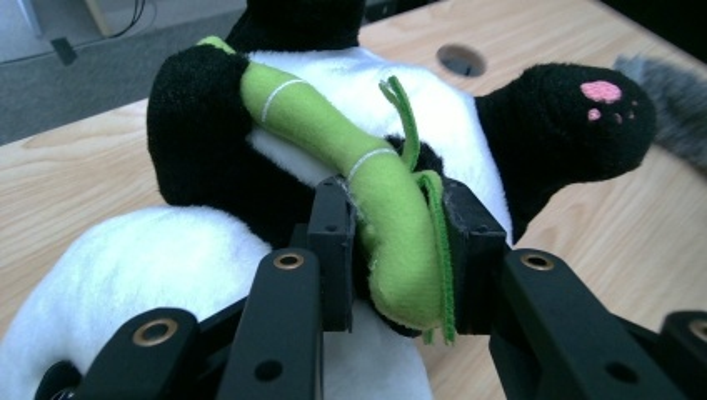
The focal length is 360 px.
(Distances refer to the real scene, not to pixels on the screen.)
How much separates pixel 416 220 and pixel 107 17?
1.58m

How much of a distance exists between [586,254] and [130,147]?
1.032ft

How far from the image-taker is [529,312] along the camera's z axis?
61 millimetres

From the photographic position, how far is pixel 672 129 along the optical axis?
296 mm

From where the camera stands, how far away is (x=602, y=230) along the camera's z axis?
0.839 feet

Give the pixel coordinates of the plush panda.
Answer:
(275, 200)

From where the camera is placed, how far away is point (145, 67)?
119.5 centimetres

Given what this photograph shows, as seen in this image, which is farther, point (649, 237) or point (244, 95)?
point (649, 237)

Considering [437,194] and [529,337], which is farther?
[437,194]

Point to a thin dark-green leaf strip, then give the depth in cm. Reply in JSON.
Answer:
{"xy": [446, 272], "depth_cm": 8.1}

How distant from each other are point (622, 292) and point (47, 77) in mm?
1494

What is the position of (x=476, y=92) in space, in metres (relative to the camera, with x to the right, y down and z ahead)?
(0.108, -0.096, 0.320)

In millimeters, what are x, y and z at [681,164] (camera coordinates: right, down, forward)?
(278, -31, 306)

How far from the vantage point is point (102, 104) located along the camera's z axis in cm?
108.4

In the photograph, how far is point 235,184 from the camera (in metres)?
0.12

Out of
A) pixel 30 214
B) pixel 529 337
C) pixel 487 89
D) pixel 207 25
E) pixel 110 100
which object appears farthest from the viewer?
pixel 207 25

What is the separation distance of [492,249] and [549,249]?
0.20 metres

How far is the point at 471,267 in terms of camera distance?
7.7cm

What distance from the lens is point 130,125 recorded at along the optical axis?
0.25 m
